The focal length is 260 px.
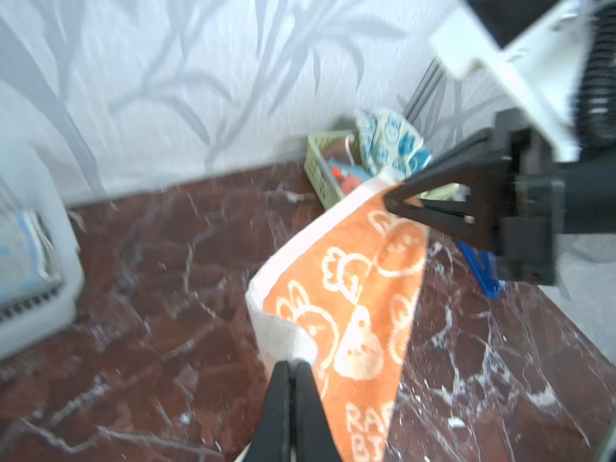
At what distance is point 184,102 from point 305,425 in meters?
0.495

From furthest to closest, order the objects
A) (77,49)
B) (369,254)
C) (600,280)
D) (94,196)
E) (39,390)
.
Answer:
1. (600,280)
2. (94,196)
3. (77,49)
4. (39,390)
5. (369,254)

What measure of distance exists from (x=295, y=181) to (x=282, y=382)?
53.2 cm

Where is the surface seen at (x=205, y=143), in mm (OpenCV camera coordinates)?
(-209, -166, 513)

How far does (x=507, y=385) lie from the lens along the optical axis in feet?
1.510

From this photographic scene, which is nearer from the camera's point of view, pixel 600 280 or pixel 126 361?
pixel 126 361

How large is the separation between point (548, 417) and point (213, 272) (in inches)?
23.48

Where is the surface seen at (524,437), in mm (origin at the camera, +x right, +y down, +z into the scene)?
(332, 298, 418)

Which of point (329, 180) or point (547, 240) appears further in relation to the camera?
point (329, 180)

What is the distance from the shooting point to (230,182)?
0.536 metres

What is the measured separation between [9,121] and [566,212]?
1.904ft

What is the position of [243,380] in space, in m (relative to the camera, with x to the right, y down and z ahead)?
(-0.089, 0.190, 0.350)

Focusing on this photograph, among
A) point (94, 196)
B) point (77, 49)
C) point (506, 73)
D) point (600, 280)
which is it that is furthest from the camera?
point (600, 280)

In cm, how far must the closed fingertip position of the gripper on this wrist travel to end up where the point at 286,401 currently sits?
2.0

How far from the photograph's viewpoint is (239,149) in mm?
572

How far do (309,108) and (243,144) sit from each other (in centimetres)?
17.0

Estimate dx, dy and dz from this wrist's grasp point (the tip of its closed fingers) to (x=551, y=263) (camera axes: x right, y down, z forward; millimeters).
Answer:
(130, -35, 45)

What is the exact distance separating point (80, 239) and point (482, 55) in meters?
0.520

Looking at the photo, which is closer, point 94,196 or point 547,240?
point 547,240

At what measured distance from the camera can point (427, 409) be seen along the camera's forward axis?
40.0 cm

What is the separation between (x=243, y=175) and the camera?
558 millimetres

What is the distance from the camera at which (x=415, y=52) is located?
2.135 feet

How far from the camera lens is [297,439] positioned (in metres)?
0.064

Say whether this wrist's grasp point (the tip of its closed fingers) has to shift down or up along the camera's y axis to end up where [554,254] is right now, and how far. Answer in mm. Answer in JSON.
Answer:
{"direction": "up", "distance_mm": 40}

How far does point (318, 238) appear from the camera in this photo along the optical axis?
212mm

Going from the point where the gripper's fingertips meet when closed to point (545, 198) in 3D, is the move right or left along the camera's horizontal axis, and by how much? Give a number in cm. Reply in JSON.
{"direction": "right", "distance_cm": 11.6}

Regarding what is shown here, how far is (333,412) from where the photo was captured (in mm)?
146
